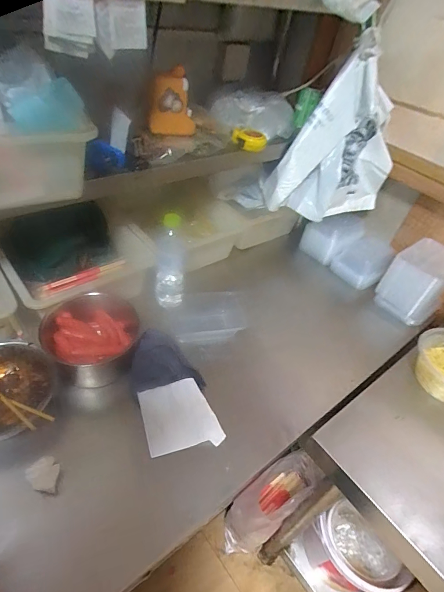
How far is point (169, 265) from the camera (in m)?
0.733
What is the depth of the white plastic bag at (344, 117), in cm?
88.7
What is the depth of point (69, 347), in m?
0.634
